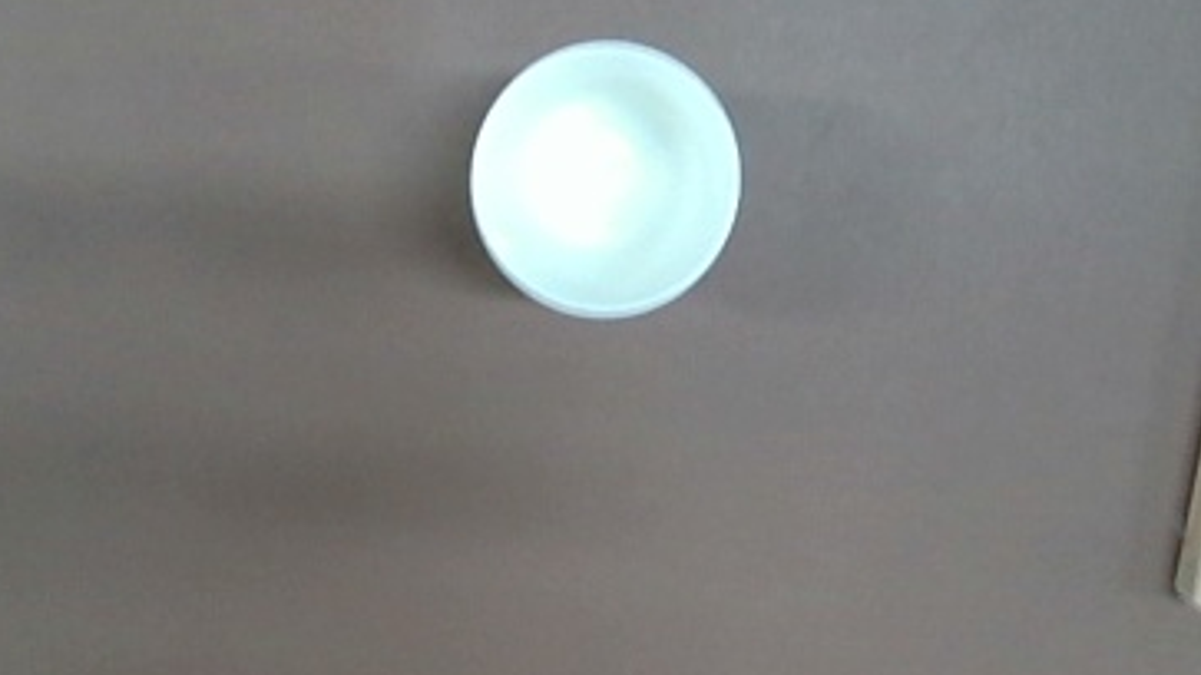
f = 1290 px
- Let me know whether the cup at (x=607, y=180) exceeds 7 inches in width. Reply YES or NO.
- NO
